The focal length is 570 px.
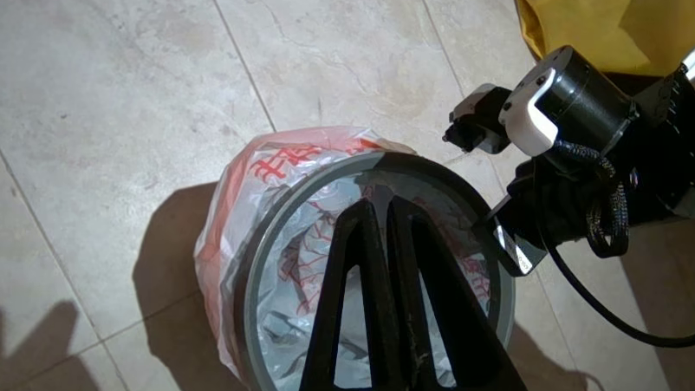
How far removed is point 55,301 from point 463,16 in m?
0.703

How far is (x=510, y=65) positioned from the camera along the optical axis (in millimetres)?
923

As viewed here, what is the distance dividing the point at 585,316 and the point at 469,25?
51.1cm

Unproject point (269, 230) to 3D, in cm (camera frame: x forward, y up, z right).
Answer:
(39.4, -2.5, -5.5)

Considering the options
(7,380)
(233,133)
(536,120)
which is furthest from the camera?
(233,133)

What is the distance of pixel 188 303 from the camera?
0.683 m

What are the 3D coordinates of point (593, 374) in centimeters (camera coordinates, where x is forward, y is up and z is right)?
(92.5, -29.8, 40.9)

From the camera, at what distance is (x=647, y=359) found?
981 millimetres

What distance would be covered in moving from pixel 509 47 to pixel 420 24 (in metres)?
0.164

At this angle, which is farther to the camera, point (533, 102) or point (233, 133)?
point (233, 133)

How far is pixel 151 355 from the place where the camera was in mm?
657

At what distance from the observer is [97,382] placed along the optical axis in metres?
0.630

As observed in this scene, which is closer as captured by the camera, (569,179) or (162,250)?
(569,179)

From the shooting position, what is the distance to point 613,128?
0.303 meters

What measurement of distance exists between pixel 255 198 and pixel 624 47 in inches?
27.31

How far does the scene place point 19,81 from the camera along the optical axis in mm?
645

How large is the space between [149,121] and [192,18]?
148 mm

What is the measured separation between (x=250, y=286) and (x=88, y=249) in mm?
352

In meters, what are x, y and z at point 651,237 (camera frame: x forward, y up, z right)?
(1.021, -0.076, 0.545)

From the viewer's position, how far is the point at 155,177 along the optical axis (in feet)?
2.254

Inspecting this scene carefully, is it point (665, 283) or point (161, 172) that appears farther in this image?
point (665, 283)

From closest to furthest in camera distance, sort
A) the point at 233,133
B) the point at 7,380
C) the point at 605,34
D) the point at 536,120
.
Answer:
1. the point at 536,120
2. the point at 7,380
3. the point at 233,133
4. the point at 605,34

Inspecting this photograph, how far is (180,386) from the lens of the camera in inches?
26.23
